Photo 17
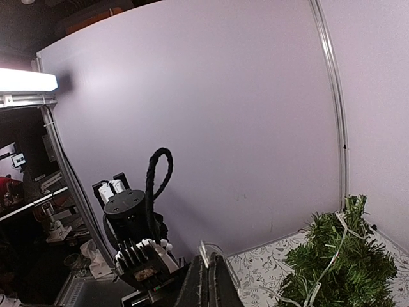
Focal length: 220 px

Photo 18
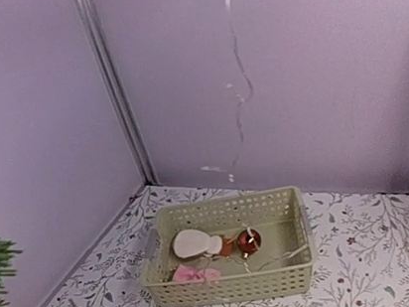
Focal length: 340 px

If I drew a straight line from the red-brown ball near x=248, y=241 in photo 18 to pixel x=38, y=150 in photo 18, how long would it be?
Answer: Around 47.0 centimetres, point to point.
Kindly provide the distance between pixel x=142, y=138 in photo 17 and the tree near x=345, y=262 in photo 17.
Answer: About 63.6 centimetres apart.
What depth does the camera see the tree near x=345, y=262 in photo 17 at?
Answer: Maybe 18.5 centimetres.
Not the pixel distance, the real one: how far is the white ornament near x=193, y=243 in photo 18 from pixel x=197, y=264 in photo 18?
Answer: Around 4.6 centimetres.
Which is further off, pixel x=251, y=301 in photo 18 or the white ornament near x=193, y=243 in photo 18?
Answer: The more distant is the white ornament near x=193, y=243 in photo 18.
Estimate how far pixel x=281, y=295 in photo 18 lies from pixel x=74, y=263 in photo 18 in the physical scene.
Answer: About 48.8 centimetres.
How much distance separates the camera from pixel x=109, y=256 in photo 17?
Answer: It's roughly 75.6 centimetres from the lens.
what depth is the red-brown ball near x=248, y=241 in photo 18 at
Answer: Its depth is about 62.8 centimetres.
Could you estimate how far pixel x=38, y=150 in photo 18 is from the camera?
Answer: Roughly 65.5 centimetres from the viewpoint.
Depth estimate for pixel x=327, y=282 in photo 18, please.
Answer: The camera is 53.3 centimetres from pixel x=327, y=282 in photo 18.
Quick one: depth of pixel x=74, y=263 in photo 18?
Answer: Maybe 73.8 centimetres.
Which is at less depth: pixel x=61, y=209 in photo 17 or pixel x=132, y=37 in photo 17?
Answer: Pretty sure it's pixel x=132, y=37 in photo 17.
